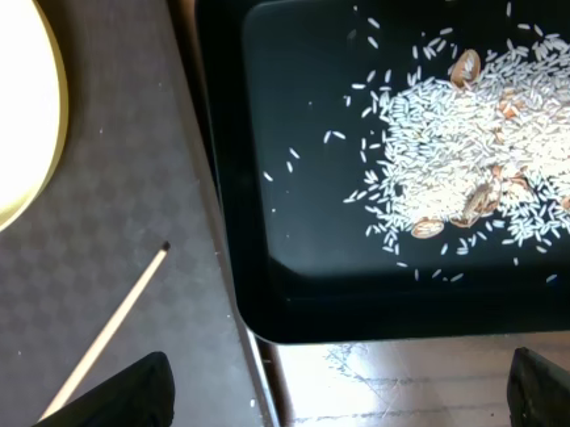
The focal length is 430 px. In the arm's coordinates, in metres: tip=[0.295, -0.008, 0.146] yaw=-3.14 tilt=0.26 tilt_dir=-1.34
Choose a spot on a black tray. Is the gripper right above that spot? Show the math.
Black tray: pixel (323, 287)
Where the gripper would land: (349, 245)
Offset right in the picture ≈ -0.015 m
Offset up in the picture ≈ -0.026 m
Picture right, in the arm's axes = (cos(yaw), sin(yaw)) = (cos(-3.14), sin(-3.14)) = (-1.000, -0.002)
Picture up, in the arm's axes = (-sin(yaw), cos(yaw)) = (0.002, -1.000)
Move = offset right × picture right + offset up × picture up = -0.015 × (-1.000, -0.002) + (-0.026) × (0.002, -1.000) = (0.015, 0.026) m
Goal = tip + move = (0.295, -0.008) + (0.015, 0.026) = (0.310, 0.018) m
Distance to move = √(0.015² + 0.026²) = 0.030 m
Lined up (within 0.02 m)? 0.030 ≥ 0.02, so no
